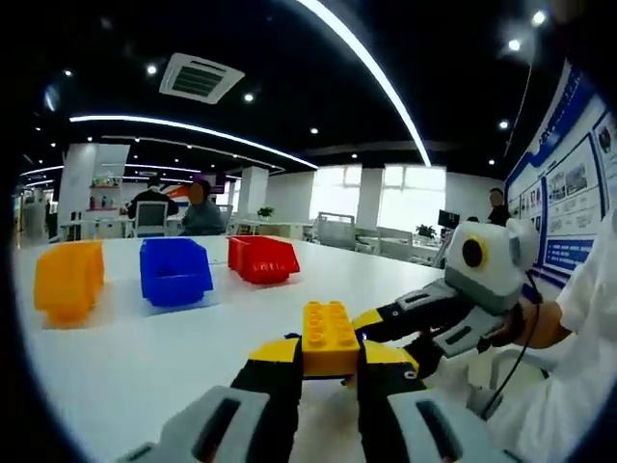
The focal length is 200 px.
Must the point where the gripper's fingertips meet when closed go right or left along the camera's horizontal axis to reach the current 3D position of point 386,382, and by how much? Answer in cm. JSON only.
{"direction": "right", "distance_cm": 2.7}

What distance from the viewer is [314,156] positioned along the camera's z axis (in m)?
5.070

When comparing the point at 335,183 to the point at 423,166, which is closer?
the point at 423,166

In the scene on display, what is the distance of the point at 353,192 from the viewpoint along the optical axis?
5137mm

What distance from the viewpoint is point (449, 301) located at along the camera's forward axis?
15.5 cm

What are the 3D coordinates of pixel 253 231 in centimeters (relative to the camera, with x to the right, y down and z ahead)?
(-160.3, -39.3, 450.1)

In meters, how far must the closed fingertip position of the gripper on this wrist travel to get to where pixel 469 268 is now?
0.129

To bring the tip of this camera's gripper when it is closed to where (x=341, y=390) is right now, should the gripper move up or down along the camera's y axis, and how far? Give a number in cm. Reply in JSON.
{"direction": "down", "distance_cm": 7.2}

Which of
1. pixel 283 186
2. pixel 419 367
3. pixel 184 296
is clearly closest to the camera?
pixel 419 367

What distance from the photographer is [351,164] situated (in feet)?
16.842

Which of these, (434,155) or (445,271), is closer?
(445,271)

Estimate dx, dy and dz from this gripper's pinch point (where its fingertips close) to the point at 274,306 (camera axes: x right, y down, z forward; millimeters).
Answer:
(-73, 38, 178)

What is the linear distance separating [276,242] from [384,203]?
4692mm

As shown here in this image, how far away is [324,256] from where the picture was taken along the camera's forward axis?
31.31 inches

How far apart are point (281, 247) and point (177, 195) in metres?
6.162

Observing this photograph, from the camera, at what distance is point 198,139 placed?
11.859 feet

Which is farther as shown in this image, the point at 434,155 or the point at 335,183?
the point at 335,183

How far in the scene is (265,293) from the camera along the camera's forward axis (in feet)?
1.148

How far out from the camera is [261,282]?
0.392 meters

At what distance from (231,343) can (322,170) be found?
5.843 metres

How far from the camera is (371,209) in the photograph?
16.029 ft

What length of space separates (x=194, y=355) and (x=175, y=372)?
33mm

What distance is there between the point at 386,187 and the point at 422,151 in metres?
1.457

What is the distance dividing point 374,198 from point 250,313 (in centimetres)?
497.8

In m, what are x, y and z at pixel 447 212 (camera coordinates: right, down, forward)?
(2.752, -0.799, 3.824)

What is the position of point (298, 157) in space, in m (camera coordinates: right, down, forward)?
(-0.638, -2.403, 4.960)

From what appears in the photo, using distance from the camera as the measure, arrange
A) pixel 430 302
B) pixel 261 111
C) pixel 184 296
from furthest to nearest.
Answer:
pixel 261 111 → pixel 184 296 → pixel 430 302
